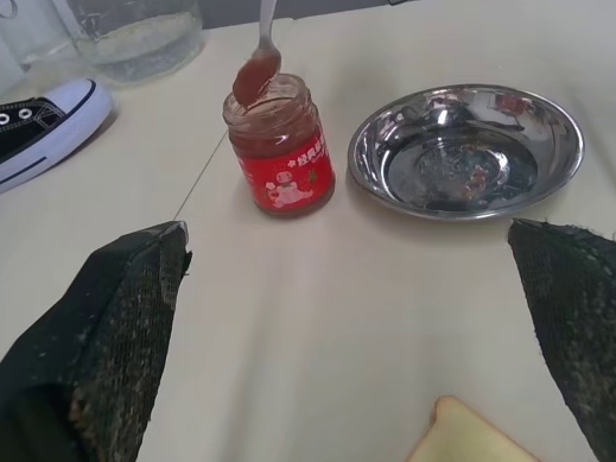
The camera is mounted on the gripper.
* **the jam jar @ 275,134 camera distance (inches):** 10.9
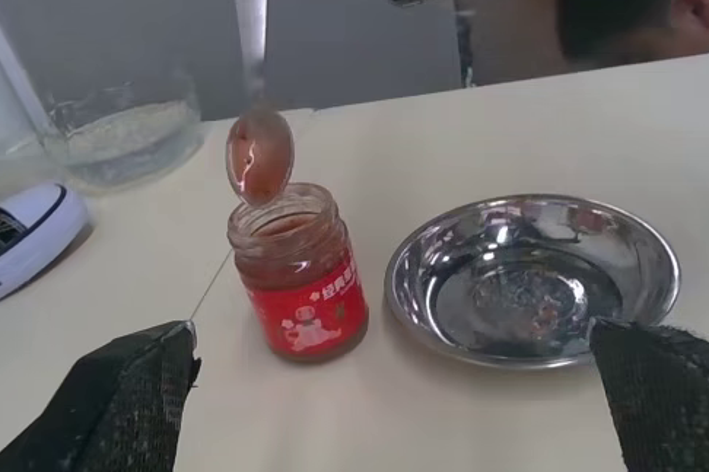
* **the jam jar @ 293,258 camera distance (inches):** 10.5
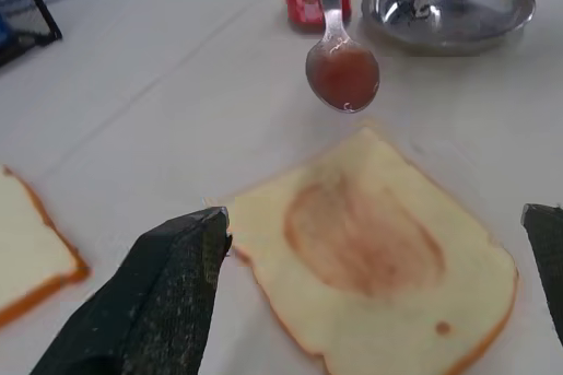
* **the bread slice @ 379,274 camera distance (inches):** 8.0
